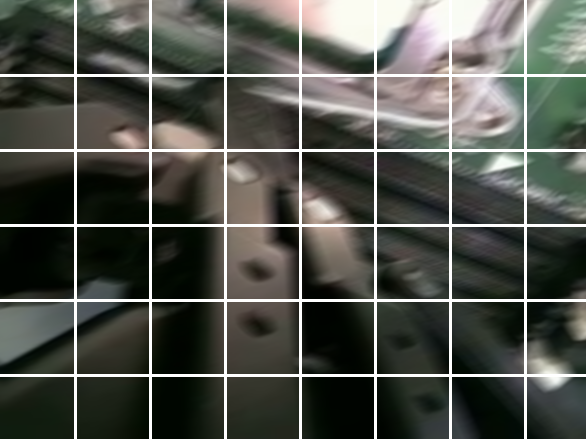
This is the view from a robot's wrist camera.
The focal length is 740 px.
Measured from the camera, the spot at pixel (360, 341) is 9.8 centimeters away.
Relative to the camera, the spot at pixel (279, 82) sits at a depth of 16.3 centimeters.
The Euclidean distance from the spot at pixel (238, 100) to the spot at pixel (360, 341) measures 6.6 centimeters.
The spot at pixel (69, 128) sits 10.5 centimeters from the camera.
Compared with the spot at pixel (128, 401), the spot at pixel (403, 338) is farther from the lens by 2.6 centimeters.
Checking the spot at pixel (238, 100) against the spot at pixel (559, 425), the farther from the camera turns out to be the spot at pixel (238, 100).
